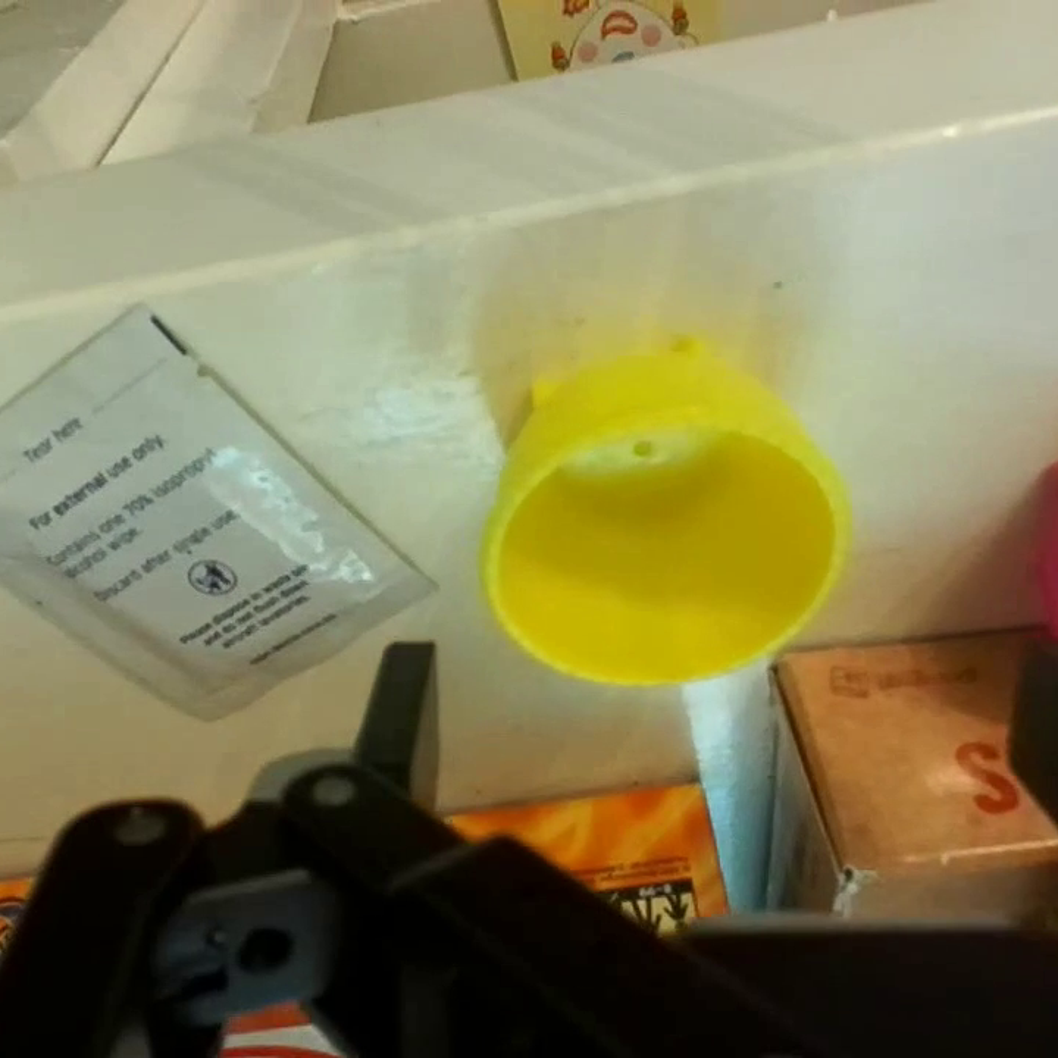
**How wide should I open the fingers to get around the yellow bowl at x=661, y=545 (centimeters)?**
Roughly 5.5 centimeters.

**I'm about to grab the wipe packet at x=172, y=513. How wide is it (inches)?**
Roughly 3.1 inches.

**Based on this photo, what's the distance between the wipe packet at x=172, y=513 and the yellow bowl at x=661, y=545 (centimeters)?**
Roughly 9.0 centimeters.

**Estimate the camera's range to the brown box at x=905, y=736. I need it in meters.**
Roughly 0.216 meters.

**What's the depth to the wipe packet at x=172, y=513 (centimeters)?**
Roughly 19.7 centimeters.

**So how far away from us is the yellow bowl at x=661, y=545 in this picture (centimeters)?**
Roughly 19.8 centimeters.

